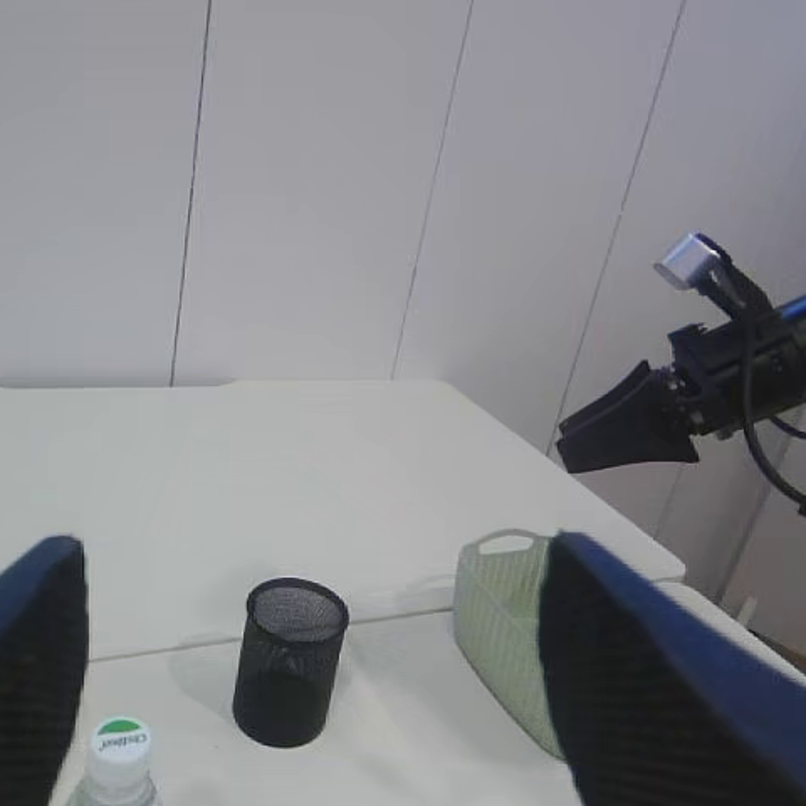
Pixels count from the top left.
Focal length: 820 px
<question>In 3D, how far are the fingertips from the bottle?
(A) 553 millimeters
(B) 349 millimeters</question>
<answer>(B)</answer>
